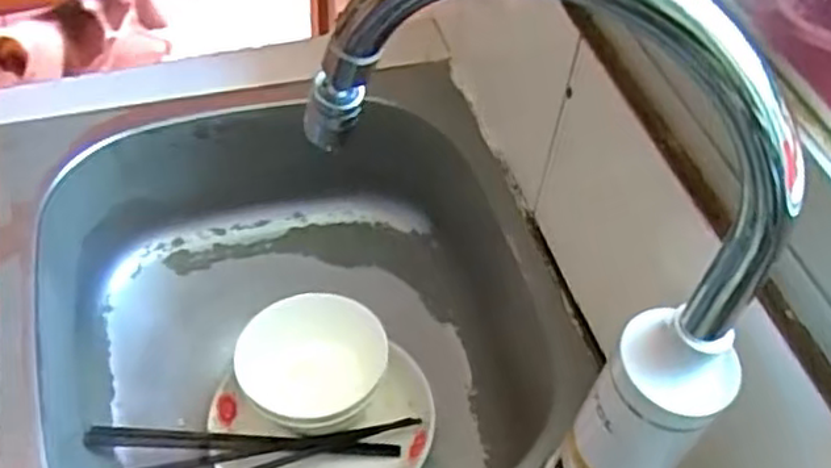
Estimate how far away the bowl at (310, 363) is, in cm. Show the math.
Opposite edges: (232, 362), (388, 362)
Physical span ≈ 13.1 cm
Span in pixels = 388 - 232 = 156 px
Focal length ≈ 840 px
Depth = focal length * physical span / span in pixels = 840 * 13.1 / 156 = 70.5 cm
